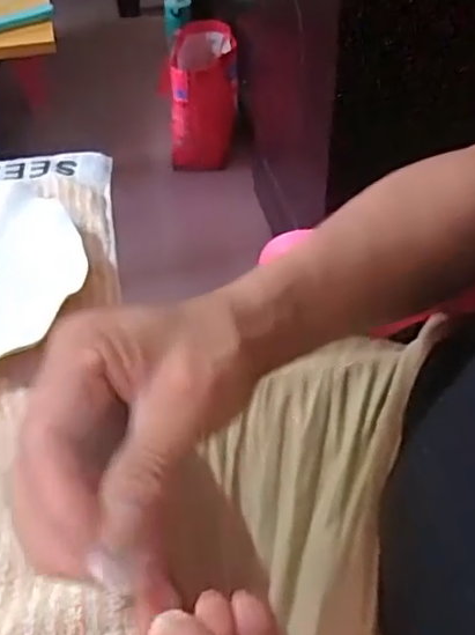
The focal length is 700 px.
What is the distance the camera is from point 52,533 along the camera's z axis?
0.854 ft

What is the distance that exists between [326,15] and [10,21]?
785 millimetres

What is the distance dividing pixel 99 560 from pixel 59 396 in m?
0.06

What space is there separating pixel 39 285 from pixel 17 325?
3.4 cm

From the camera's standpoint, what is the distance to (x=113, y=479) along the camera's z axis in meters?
0.27

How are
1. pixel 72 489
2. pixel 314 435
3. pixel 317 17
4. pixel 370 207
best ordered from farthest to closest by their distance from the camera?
1. pixel 317 17
2. pixel 314 435
3. pixel 370 207
4. pixel 72 489

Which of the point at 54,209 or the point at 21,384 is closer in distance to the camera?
the point at 21,384

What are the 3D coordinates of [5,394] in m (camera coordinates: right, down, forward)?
(-0.129, 0.039, 0.410)

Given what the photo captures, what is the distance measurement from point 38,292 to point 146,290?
3.705ft

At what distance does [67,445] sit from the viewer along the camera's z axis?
26.6 cm

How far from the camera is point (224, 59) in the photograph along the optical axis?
135.8cm

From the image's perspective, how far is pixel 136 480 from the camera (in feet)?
0.88

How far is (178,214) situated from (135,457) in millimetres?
1340

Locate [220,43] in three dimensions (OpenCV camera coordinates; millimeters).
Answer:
(-38, -571, 1368)

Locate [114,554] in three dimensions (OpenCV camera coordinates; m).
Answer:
(-0.041, 0.075, 0.257)

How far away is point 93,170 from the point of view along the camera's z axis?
575mm

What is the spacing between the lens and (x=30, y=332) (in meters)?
0.42

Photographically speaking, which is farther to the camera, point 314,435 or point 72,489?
point 314,435

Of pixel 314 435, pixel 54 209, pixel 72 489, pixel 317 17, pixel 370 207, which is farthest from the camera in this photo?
pixel 317 17

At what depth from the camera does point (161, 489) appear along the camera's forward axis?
268 millimetres

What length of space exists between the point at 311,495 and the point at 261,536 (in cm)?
3.7

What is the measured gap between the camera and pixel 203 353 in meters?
0.28

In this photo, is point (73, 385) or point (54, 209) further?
point (54, 209)
